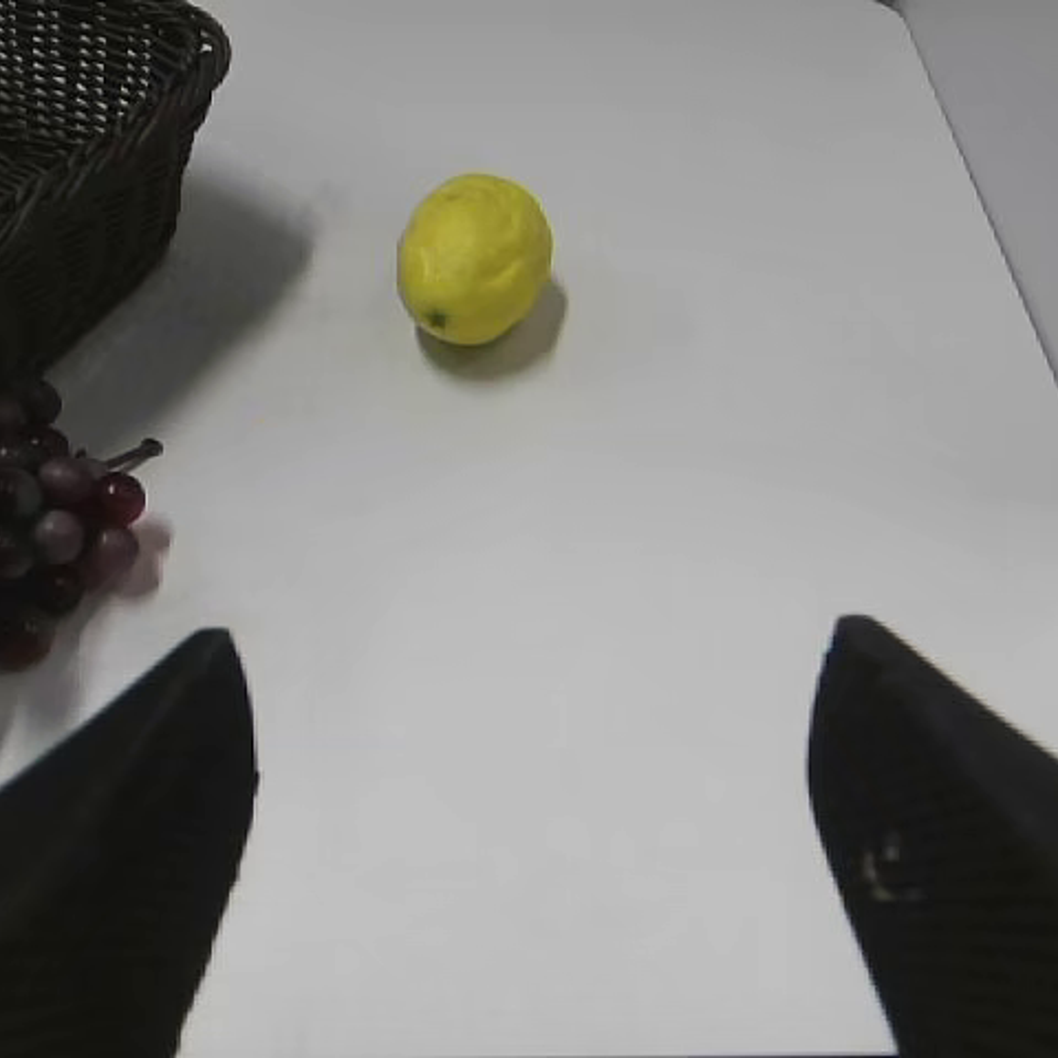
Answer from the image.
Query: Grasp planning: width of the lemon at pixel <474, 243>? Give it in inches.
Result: The lemon at pixel <474, 243>: about 2.3 in.
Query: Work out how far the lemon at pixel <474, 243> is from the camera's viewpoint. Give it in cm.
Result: It's roughly 41.6 cm from the lens.
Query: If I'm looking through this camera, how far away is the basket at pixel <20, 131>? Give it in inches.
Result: Around 19.3 in.
